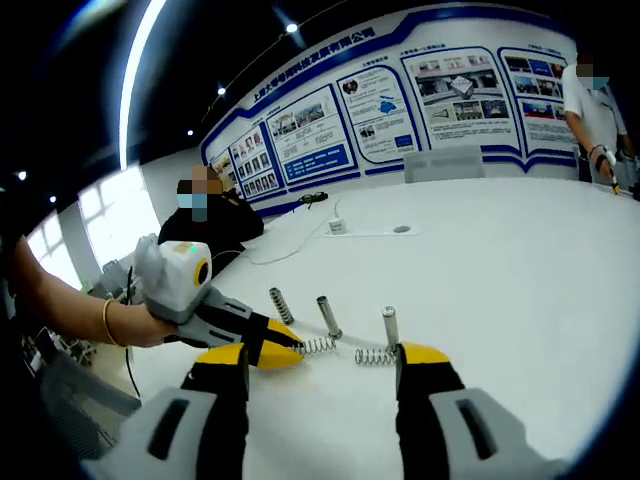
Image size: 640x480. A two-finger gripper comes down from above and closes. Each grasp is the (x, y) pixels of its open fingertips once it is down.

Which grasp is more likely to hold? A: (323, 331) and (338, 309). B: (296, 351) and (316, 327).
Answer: A

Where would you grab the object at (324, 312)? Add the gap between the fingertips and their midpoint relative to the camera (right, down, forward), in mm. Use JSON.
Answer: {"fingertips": [[324, 329], [334, 310]], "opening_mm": 33, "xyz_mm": [7, 83, 231]}

